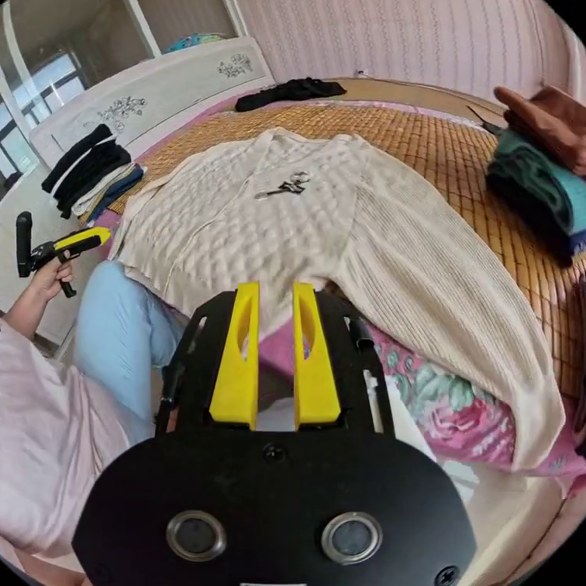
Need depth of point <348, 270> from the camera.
274 millimeters
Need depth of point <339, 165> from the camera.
427 millimeters
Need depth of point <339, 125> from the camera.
588 millimeters
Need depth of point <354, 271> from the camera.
273 millimeters
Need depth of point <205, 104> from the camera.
1122 millimeters
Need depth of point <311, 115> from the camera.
685 millimeters
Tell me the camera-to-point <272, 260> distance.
312 millimeters
